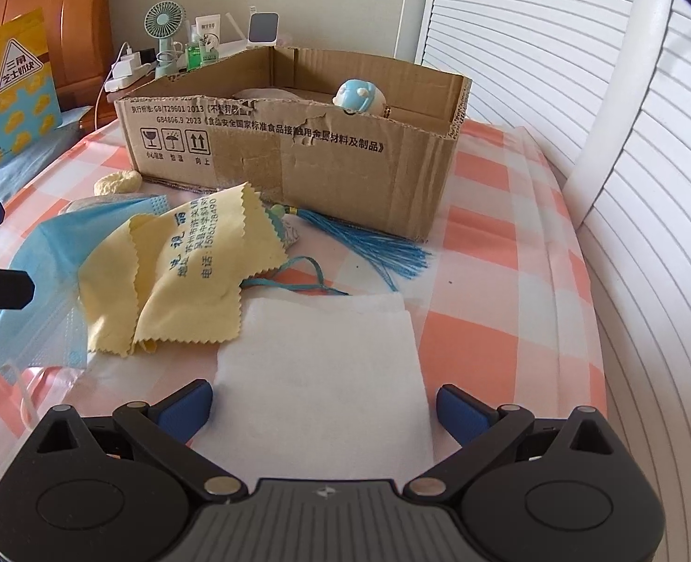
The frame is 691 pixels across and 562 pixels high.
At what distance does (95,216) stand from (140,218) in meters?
0.035

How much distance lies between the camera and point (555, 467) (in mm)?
55

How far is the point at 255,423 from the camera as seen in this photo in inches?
4.80

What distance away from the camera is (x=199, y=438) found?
0.116 m

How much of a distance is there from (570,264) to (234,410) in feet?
0.835

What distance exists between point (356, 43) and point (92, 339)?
1023 millimetres

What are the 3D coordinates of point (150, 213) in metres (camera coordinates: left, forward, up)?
(0.109, 0.171, 0.040)

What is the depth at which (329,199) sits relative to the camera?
214 mm

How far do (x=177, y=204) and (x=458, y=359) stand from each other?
0.720 feet

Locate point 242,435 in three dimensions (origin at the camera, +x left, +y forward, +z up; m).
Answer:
(0.039, 0.118, -0.058)

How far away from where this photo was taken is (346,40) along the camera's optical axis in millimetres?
837

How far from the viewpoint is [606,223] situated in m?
0.280

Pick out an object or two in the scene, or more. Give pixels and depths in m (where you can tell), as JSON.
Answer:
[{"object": "yellow package", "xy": [7, 87]}, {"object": "blue tassel", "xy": [366, 246], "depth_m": 0.219}, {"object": "cardboard box", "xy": [338, 171], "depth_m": 0.198}, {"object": "yellow cloth", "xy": [175, 269], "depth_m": 0.158}, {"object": "white cloth", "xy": [324, 372], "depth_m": 0.142}, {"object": "blue face mask", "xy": [44, 274], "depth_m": 0.137}]

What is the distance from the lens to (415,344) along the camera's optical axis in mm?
172

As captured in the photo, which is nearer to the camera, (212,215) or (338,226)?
(212,215)

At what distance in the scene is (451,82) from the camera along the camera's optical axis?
1.115ft

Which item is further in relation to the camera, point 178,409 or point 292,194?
point 292,194
